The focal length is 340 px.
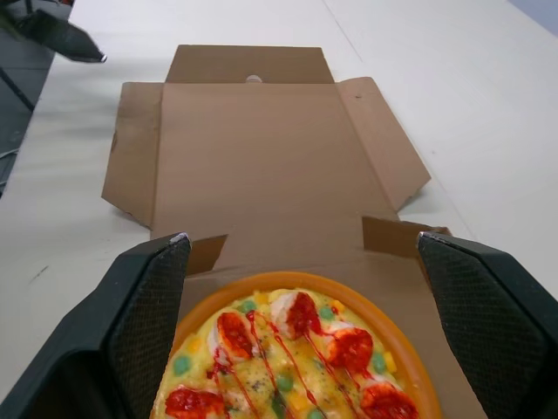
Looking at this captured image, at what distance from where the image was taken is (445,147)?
38.5 centimetres

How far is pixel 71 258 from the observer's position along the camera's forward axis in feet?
0.862

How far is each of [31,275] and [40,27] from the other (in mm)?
209

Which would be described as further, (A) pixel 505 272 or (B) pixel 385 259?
(B) pixel 385 259

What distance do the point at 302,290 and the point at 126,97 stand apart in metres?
0.290

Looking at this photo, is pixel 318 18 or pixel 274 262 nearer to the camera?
pixel 274 262

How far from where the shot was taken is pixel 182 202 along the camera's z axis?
300mm

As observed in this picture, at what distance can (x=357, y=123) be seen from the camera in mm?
390

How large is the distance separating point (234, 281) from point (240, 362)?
5.7cm

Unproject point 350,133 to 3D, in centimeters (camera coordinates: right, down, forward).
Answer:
(7.7, -8.6, 37.9)

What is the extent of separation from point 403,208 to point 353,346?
6.51 inches

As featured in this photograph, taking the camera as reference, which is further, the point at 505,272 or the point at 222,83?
the point at 222,83

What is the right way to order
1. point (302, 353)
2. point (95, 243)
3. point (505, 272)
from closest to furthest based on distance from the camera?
point (505, 272) → point (302, 353) → point (95, 243)

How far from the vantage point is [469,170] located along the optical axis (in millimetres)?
365

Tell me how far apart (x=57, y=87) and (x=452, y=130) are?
45.8 centimetres

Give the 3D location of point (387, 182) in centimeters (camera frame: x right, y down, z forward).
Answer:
(10.6, -2.7, 33.7)

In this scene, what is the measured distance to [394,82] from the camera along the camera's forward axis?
45.7 centimetres

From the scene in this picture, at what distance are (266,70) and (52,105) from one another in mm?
246

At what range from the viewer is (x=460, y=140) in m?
0.395

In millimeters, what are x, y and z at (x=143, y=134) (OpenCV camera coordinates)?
(-137, -75, 340)

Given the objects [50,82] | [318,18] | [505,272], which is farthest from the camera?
[318,18]

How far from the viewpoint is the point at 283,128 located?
375 millimetres

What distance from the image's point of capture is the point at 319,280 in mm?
242
